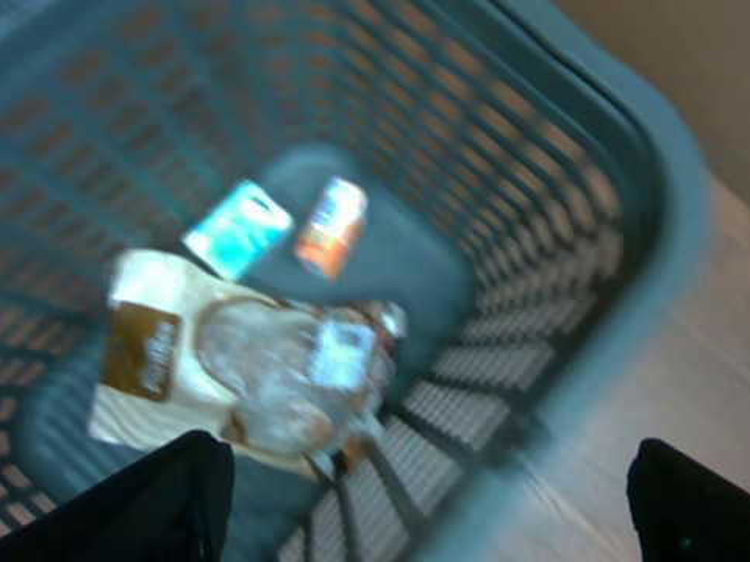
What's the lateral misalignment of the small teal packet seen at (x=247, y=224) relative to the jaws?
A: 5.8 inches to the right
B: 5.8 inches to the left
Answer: B
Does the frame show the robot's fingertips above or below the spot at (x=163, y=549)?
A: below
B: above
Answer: B
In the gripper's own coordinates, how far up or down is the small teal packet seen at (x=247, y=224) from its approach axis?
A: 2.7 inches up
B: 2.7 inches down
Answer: B
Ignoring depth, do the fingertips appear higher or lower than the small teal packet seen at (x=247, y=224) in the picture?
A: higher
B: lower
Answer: B
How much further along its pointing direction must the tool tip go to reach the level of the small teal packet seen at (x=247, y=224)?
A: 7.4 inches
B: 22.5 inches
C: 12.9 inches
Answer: C
